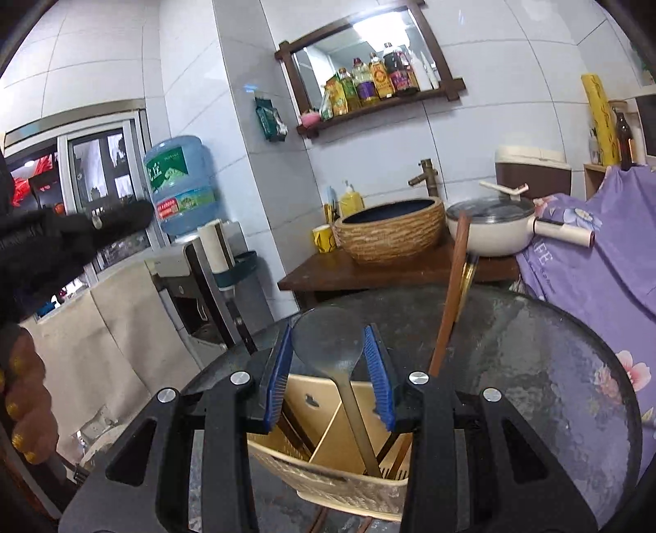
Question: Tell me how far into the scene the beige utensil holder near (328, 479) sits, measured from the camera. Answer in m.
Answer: 0.115 m.

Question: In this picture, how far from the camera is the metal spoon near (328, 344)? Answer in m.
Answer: 0.125 m.

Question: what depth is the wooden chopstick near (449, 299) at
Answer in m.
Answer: 0.126 m.

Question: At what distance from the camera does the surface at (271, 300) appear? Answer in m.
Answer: 1.079 m.

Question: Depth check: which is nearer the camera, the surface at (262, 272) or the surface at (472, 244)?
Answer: The surface at (472, 244).

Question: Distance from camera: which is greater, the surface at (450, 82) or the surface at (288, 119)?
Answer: The surface at (288, 119).

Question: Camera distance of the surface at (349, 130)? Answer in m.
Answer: 1.021 m.

